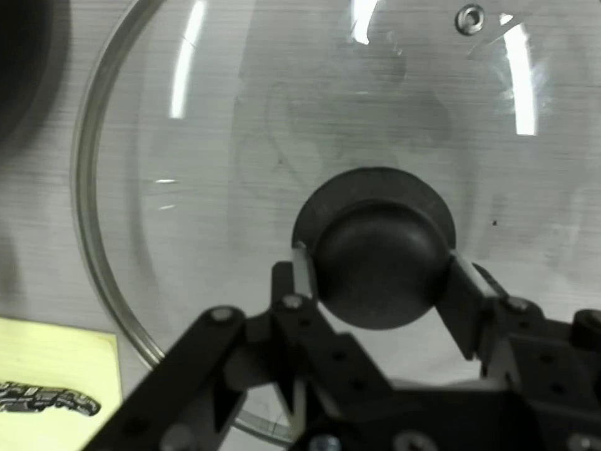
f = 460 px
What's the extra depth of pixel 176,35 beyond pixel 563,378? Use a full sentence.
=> The camera's distance to pixel 176,35 is greater than its distance to pixel 563,378 by 16.5cm.
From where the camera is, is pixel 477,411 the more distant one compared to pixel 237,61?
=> no
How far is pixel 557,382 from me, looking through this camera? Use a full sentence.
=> The camera depth at pixel 557,382 is 9.1cm.
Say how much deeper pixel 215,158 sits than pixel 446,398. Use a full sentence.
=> The depth of pixel 215,158 minus the depth of pixel 446,398 comes out to 18.3cm.
